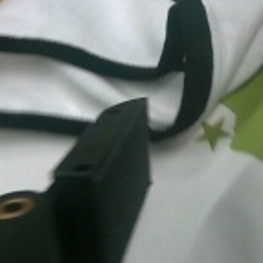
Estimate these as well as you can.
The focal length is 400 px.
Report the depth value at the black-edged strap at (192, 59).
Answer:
Roughly 12.7 centimetres.
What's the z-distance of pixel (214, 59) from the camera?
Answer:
It's roughly 12.6 centimetres from the lens.
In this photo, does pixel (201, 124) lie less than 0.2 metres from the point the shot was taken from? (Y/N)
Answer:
Y.
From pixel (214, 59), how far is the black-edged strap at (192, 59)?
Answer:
Somewhere around 0.7 centimetres.
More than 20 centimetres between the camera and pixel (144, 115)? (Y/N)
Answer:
N.
